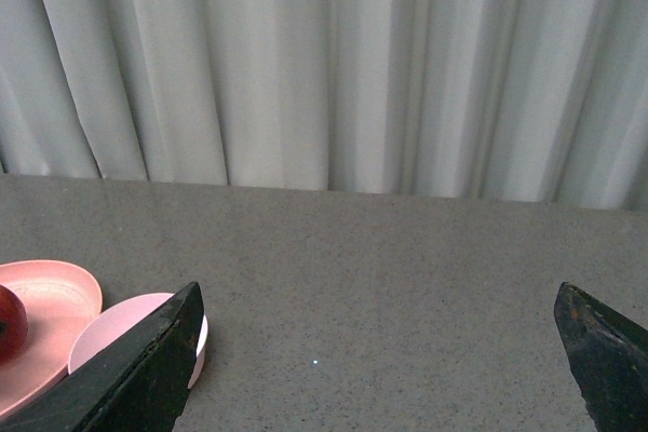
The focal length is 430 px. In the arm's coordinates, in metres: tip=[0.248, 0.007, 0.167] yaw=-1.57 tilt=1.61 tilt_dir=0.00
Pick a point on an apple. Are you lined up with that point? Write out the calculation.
Apple: pixel (3, 324)
Spot straight below the gripper: below the image
Error right in the image ~ -0.324 m
Error up in the image ~ 0.218 m
Image right, in the arm's axes = (cos(yaw), sin(yaw)) = (cos(-1.57), sin(-1.57)) = (0.001, -1.000)
Image up, in the arm's axes = (-sin(yaw), cos(yaw)) = (1.000, 0.001)
Move = error right * image right + error up * image up = -0.324 * (0.001, -1.000) + 0.218 * (1.000, 0.001) = (0.218, 0.324) m
Target = tip + move = (0.248, 0.007) + (0.218, 0.324) = (0.466, 0.331) m
Distance to move = sqrt(0.218**2 + 0.324**2) = 0.391 m
Lined up (within 0.02 m)? 0.391 >= 0.02, so no
